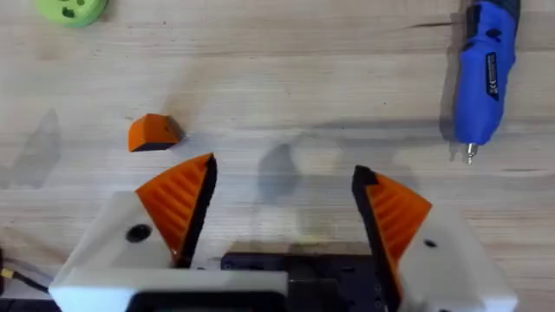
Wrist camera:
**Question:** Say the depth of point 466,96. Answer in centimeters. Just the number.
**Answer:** 34.4

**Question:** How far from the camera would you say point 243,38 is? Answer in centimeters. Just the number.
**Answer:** 38.7

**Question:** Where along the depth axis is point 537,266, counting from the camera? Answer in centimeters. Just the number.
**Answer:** 37.6

